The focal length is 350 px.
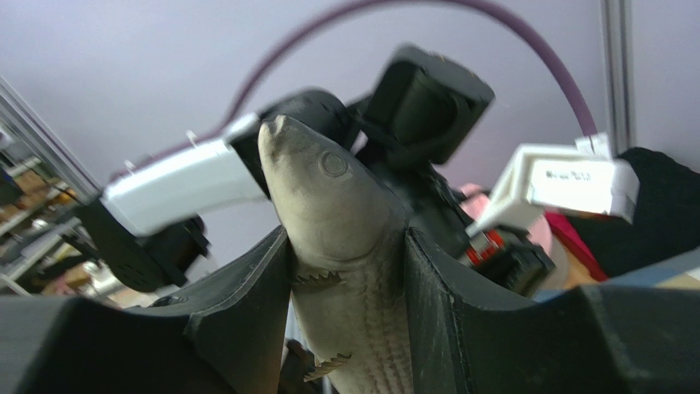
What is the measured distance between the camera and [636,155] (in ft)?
2.168

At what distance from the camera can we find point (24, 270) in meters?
3.551

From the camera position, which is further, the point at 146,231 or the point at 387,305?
the point at 146,231

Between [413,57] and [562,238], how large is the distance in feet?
1.852

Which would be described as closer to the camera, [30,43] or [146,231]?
[146,231]

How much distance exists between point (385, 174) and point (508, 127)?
0.576 meters

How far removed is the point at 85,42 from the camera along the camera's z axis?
0.591 m

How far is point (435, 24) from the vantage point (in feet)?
2.016

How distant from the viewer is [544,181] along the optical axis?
0.174 m

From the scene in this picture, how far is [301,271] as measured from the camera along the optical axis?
0.449 ft

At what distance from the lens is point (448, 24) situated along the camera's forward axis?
0.617 meters

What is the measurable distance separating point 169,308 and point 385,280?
8.6 centimetres

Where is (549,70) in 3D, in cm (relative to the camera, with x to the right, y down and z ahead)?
(39.1, -23.9, 66.8)

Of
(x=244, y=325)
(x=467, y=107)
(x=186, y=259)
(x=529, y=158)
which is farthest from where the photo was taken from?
(x=186, y=259)

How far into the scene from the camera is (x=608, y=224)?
0.570 meters

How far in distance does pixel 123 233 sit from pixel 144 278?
0.188ft

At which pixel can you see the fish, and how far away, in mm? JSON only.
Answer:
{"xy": [344, 230], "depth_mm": 128}

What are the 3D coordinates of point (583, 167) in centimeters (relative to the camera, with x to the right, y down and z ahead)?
(11.2, -1.3, 16.3)
